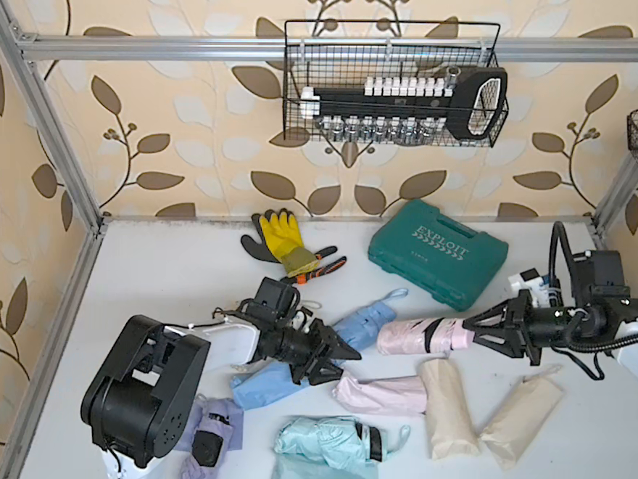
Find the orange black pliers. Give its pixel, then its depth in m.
(320, 255), 1.147 m
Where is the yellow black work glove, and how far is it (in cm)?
(278, 239), 115.9 cm
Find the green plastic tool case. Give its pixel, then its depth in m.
(415, 243), 1.125 m
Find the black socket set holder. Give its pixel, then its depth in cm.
(467, 102), 85.3 cm
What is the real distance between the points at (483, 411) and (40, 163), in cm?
97.0
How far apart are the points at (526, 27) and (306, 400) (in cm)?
75.5
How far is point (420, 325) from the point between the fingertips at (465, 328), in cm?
7.3
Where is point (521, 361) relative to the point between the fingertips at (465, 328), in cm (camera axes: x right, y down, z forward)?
6.8, 4.4, -4.9
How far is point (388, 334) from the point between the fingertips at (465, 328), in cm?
12.5
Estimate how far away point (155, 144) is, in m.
1.113
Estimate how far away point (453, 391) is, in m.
0.922
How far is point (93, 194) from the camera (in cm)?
122.1
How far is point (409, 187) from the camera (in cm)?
120.0
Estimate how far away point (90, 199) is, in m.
1.212
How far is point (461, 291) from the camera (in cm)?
104.3
